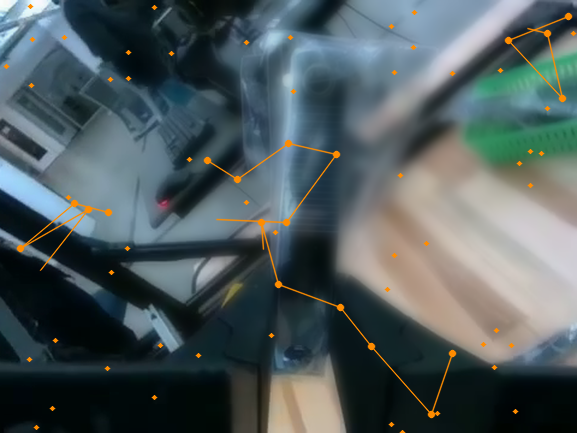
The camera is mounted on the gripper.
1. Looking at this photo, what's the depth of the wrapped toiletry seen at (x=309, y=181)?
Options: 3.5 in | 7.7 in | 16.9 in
3.5 in
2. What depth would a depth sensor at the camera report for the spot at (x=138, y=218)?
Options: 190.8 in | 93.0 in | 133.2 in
133.2 in
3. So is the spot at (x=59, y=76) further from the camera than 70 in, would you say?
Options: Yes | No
Yes
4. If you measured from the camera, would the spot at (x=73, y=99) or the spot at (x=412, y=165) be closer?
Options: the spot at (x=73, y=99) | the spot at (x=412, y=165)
the spot at (x=412, y=165)
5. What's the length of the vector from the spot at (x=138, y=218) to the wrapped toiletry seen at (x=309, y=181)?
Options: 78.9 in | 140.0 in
140.0 in
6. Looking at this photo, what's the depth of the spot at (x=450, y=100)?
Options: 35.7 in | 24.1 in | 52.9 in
24.1 in
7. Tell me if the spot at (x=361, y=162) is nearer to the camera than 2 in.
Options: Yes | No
No
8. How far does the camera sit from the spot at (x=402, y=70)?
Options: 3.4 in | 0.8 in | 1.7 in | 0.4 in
3.4 in
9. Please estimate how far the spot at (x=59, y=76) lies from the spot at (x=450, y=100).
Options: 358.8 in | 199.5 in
199.5 in
